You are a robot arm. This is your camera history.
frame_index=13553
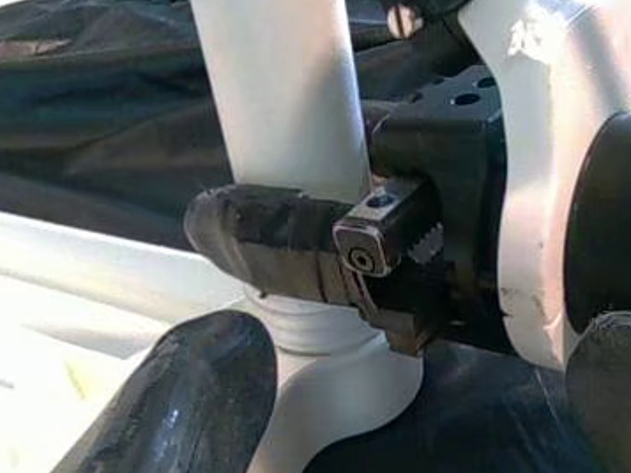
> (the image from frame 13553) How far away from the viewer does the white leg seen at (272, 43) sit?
15.9 cm
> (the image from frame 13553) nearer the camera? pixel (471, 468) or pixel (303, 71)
Pixel (303, 71)
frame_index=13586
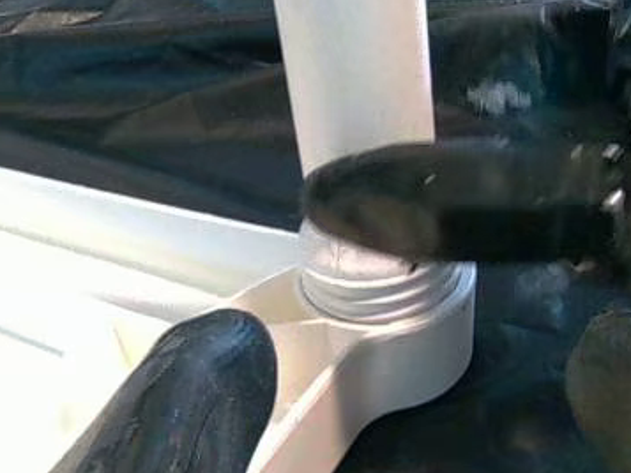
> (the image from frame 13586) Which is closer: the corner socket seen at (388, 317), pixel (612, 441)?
Pixel (612, 441)
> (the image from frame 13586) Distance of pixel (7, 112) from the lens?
41.3 cm
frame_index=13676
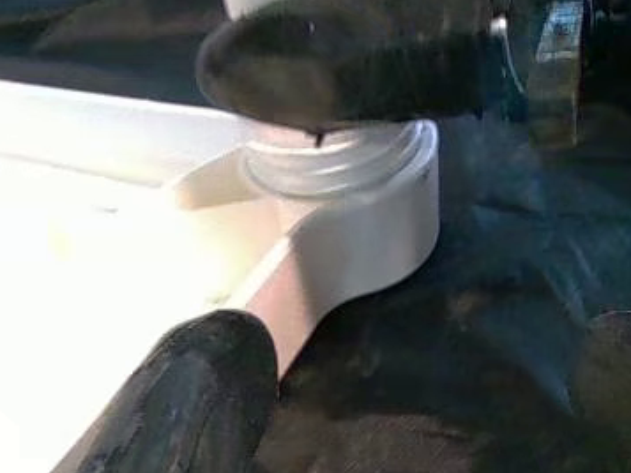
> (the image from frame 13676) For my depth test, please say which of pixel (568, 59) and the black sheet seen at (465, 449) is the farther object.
The black sheet seen at (465, 449)
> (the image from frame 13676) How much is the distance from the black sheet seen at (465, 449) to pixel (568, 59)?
8.6 cm
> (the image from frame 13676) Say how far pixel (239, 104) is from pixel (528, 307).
8.9 cm
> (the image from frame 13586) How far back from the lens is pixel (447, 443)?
20.0 cm
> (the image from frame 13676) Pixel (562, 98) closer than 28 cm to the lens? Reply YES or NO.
YES
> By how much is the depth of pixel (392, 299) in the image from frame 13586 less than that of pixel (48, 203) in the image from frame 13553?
16.7 cm
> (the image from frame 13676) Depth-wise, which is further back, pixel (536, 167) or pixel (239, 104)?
Pixel (536, 167)
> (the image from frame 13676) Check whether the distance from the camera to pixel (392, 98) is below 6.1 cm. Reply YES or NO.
NO
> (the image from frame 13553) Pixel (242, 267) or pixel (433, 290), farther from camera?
Pixel (242, 267)
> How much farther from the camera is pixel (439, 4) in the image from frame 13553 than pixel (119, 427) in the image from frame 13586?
4.6 cm
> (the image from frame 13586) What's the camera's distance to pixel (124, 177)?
34.6 cm
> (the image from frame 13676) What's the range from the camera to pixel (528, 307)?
18.3 cm
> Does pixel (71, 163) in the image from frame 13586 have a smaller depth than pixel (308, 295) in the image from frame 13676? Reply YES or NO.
NO
